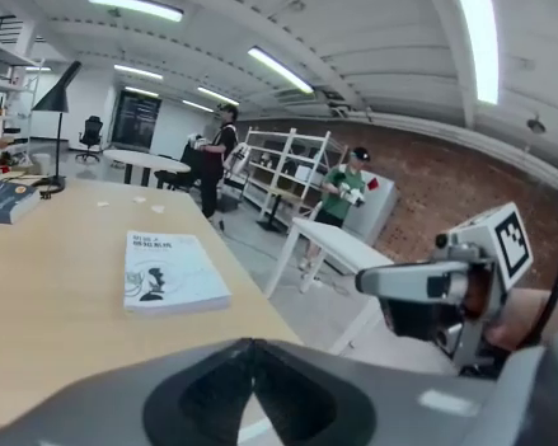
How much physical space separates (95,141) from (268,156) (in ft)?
14.932

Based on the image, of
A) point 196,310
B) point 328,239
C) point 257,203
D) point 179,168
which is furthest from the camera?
point 257,203

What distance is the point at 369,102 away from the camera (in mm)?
3213

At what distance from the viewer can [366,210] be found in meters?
2.610

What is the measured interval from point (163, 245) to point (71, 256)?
0.693 feet

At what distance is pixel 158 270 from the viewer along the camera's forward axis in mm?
329

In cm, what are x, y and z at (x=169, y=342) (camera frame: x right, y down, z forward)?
(-15.9, 17.7, 22.2)

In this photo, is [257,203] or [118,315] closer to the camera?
[118,315]

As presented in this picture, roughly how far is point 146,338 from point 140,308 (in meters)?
0.052

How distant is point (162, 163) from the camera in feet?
5.867

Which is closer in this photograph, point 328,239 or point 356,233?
point 328,239

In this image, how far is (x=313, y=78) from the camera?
9.938ft

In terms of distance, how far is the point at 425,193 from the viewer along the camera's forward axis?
263.4 cm

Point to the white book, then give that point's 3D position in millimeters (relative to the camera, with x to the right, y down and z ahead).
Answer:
(172, 271), at (-217, 96, 344)

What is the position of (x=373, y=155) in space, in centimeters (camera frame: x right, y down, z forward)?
(165.3, -119.1, 324.6)

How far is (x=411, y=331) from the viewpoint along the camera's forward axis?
0.171 meters

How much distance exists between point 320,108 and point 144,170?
342.8cm

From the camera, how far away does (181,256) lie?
1.329ft
